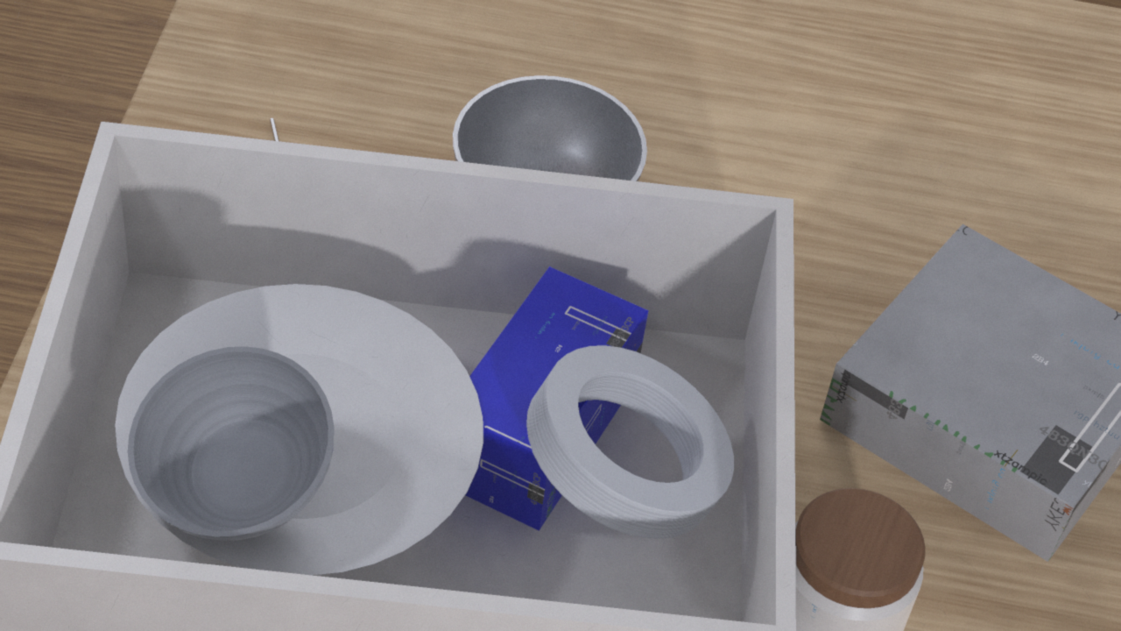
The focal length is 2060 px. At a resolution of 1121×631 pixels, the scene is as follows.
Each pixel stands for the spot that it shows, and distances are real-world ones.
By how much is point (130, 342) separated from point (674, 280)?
327 millimetres

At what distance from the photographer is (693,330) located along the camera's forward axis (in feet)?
4.16

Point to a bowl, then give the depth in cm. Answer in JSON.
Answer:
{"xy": [231, 443], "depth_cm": 108.3}

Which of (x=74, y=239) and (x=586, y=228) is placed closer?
(x=74, y=239)

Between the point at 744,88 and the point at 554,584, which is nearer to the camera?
the point at 554,584

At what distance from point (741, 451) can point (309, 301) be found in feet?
0.88

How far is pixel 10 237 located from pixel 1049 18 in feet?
3.90

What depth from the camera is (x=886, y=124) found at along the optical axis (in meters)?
1.41

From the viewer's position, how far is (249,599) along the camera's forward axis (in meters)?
0.99

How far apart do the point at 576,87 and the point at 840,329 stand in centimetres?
23.2

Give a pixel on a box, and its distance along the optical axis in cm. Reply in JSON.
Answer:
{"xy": [990, 390], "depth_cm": 119.3}

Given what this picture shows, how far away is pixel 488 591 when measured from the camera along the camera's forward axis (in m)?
1.14

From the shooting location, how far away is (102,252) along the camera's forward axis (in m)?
1.18

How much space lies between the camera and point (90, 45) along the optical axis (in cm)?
241.4

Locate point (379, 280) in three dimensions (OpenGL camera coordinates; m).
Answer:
(-0.110, 0.022, -1.252)

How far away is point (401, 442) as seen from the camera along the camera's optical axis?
1.12 meters

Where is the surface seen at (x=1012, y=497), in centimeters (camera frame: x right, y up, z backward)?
(25.7, -10.3, -117.0)

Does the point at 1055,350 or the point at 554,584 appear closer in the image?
the point at 554,584

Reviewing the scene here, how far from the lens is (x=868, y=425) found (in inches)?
47.71
